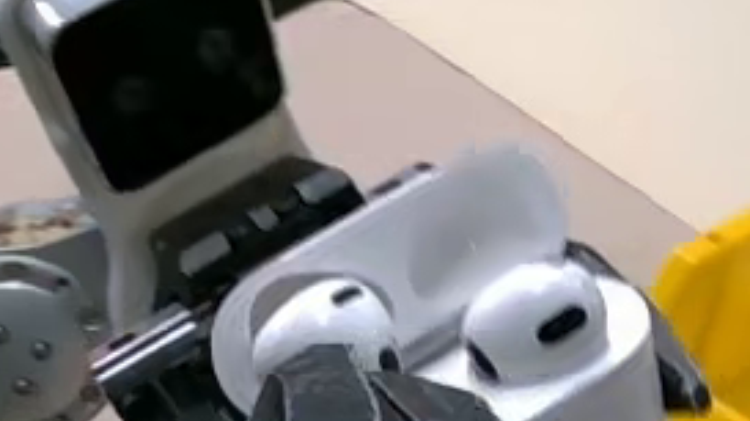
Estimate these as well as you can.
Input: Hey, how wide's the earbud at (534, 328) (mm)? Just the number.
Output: 18
